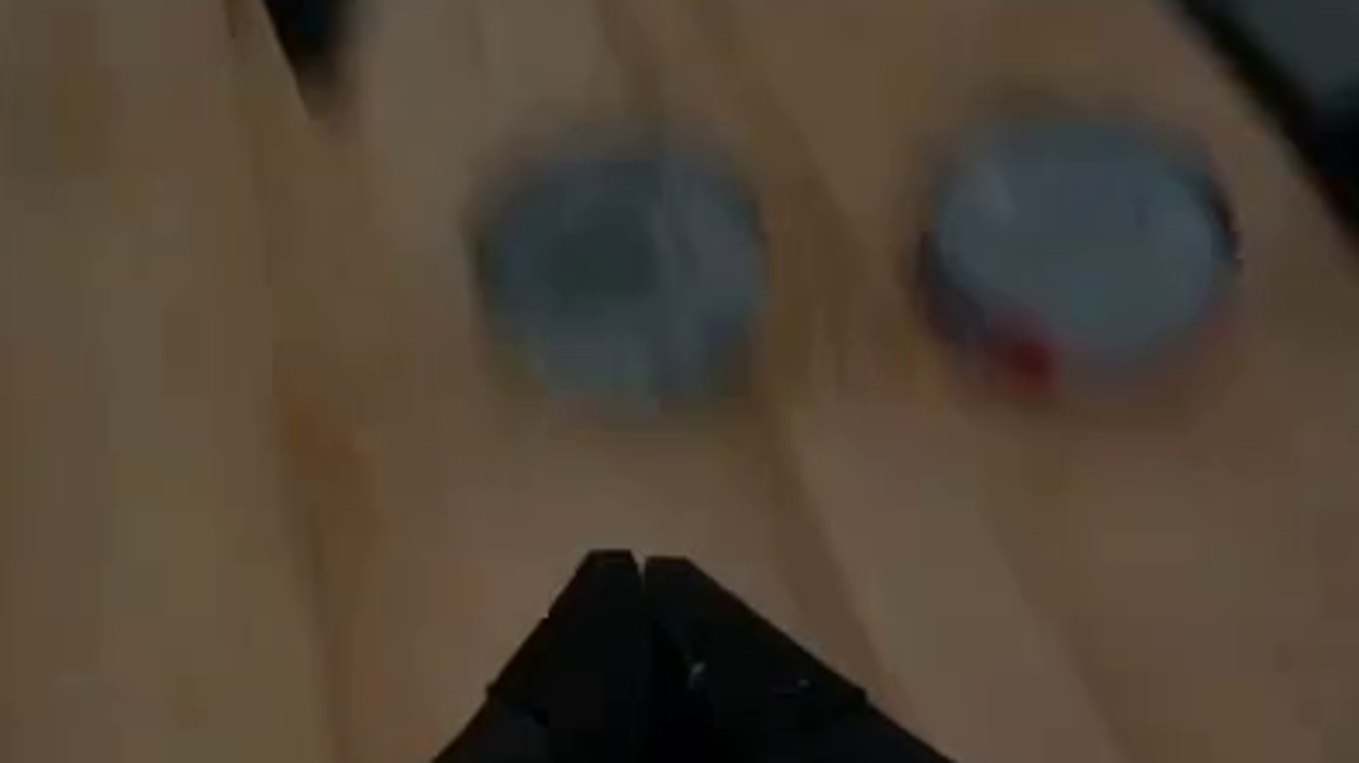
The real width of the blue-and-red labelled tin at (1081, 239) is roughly 9 centimeters.
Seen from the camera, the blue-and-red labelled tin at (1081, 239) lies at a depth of 31 centimeters.
